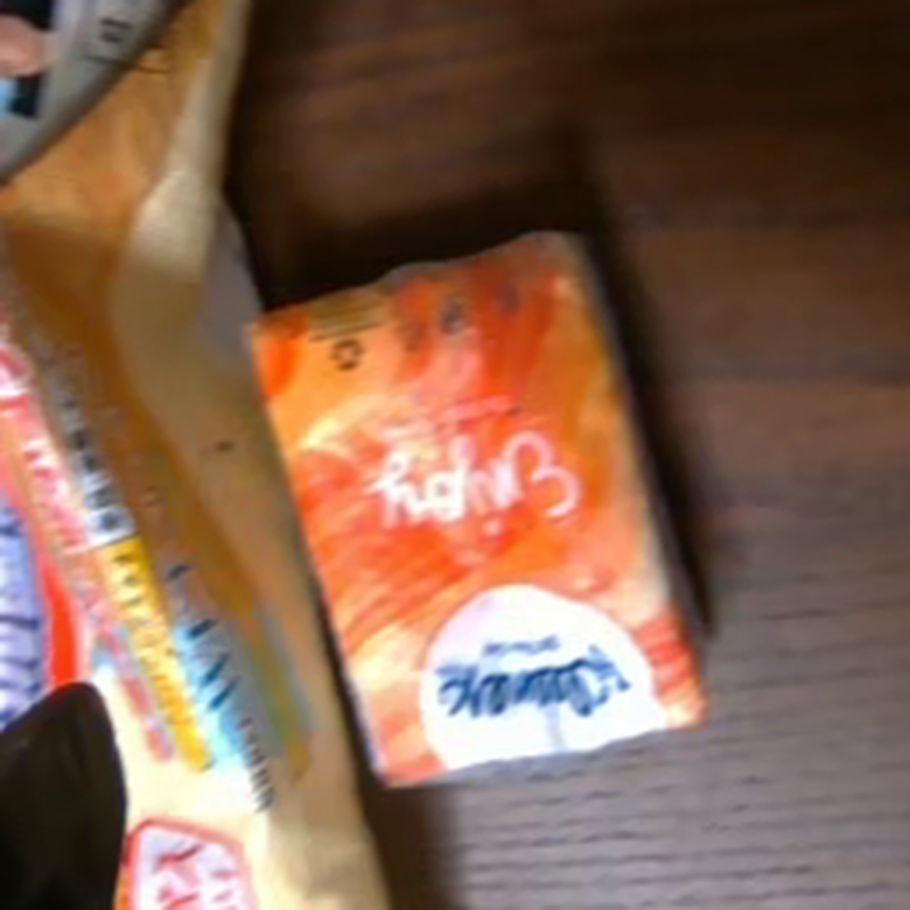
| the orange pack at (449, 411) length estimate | 74 millimeters |
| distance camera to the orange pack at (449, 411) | 162 millimeters |
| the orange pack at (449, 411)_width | 51 millimeters |
